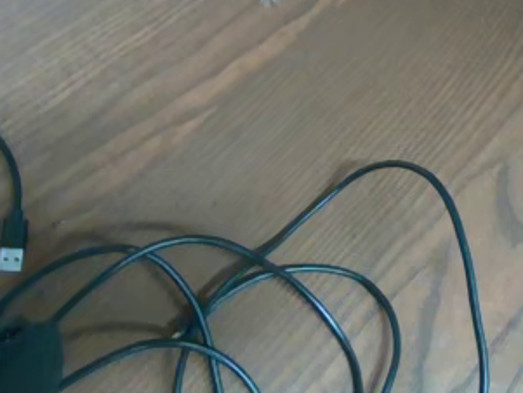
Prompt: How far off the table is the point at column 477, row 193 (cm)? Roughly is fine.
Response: 0 centimetres

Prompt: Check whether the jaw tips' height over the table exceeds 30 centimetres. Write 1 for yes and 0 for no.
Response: 0

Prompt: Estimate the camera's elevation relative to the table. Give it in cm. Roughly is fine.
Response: 34 centimetres

